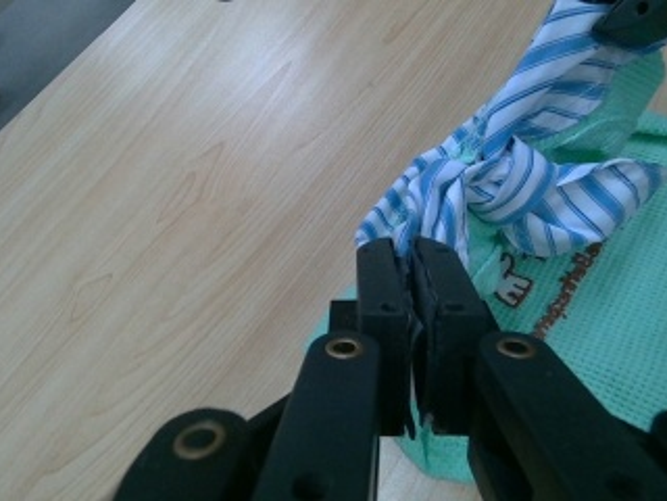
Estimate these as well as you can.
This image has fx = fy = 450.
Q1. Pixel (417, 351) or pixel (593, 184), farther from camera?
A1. It would be pixel (593, 184).

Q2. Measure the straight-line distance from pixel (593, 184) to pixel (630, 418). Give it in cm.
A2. The distance is about 9.3 cm.

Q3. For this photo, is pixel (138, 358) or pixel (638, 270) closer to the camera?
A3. Going with pixel (638, 270).

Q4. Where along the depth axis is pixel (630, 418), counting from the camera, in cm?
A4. Approximately 15.4 cm.

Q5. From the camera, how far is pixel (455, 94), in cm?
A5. Roughly 24.5 cm.

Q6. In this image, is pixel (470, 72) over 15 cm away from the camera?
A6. Yep

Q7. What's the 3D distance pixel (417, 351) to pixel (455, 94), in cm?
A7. ~19.7 cm

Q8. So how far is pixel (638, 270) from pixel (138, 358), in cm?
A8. Roughly 22.7 cm.

